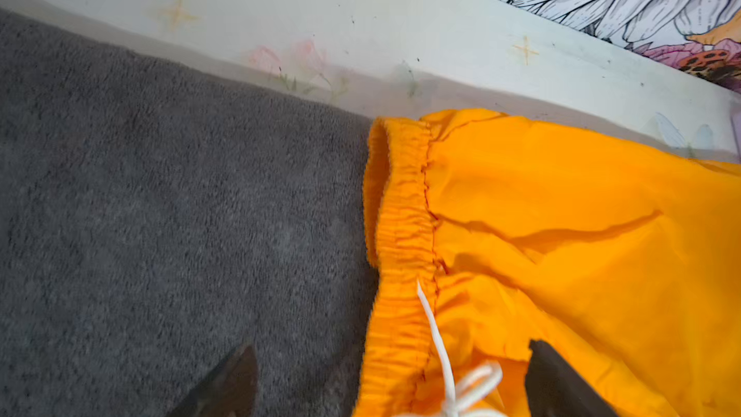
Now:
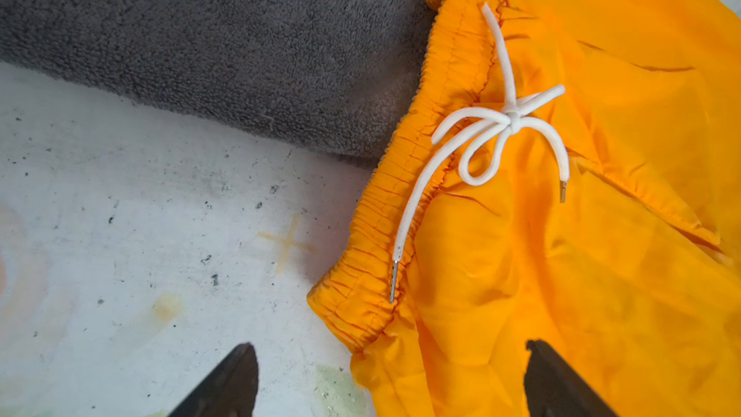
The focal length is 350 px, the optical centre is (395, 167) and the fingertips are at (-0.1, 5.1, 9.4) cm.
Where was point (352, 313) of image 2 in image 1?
out of view
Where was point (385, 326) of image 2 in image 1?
out of view
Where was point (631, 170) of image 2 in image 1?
[598, 378]
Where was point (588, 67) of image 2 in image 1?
[541, 269]
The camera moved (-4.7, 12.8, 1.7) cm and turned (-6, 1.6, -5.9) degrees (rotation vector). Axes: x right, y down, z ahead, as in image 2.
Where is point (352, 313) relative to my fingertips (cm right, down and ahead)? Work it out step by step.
In image 1: out of view, so can't triangulate
Depth ≈ 16.8 cm
Right of the camera ≈ -2.0 cm
Down from the camera ≈ 6.6 cm
Offset = (right, down, depth) − fingertips = (-2.0, 6.6, 16.8) − (-0.1, 5.1, 9.4) = (-1.9, 1.5, 7.4) cm
Between the fingers? no
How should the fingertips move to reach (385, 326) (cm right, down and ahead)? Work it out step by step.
In image 1: out of view, so can't triangulate
Depth ≈ 17.2 cm
Right of the camera ≈ -0.4 cm
Down from the camera ≈ 7.3 cm
Offset = (right, down, depth) − fingertips = (-0.4, 7.3, 17.2) − (-0.1, 5.1, 9.4) = (-0.3, 2.2, 7.8) cm
Between the fingers? no
